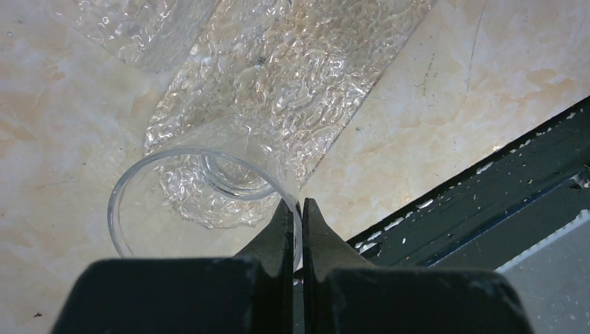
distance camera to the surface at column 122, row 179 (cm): 20.2
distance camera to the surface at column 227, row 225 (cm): 23.4
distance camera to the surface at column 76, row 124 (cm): 19.1
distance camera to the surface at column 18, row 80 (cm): 17.8
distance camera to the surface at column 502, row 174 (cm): 27.7
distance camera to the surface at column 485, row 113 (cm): 25.4
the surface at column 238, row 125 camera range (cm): 20.6
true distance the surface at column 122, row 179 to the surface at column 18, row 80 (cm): 8.1
